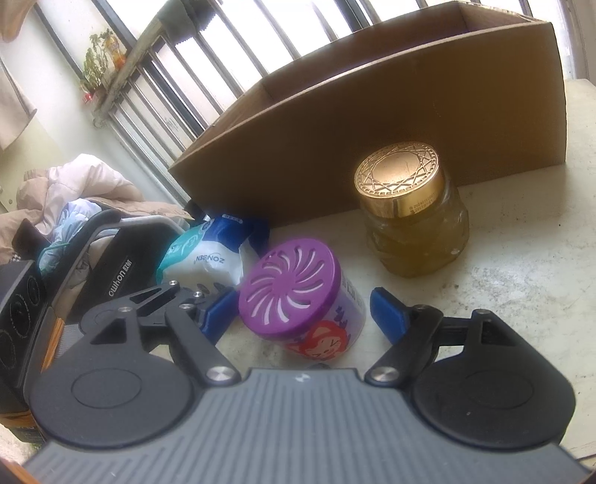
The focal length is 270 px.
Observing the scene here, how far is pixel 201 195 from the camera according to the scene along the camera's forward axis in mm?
306

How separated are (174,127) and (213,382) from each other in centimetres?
130.3

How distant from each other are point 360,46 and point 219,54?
0.60m

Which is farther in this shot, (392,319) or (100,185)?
(100,185)

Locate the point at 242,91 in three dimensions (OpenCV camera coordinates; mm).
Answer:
(-195, -453, 838)

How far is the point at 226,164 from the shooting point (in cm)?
26.5

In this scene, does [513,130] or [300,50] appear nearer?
[513,130]

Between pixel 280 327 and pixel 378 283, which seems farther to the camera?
pixel 378 283

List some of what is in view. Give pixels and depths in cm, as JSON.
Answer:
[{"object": "air freshener tub", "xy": [298, 305], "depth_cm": 13.1}, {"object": "open cardboard box", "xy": [373, 119], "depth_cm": 19.4}, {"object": "gold-lidded jar", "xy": [410, 209], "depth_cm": 15.0}, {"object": "pale worktop", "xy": [522, 283], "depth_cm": 13.1}]

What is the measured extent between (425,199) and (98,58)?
161.5 centimetres

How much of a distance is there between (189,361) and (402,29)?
0.48m

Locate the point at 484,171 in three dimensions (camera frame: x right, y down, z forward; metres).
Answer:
(0.155, -0.047, 0.194)

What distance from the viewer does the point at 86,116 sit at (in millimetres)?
1266

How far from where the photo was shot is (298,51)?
2.205ft

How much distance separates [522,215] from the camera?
160mm

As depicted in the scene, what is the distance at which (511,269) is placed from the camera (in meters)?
0.14

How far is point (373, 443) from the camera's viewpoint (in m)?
0.04

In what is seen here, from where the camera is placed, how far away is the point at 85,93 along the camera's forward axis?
1193 millimetres
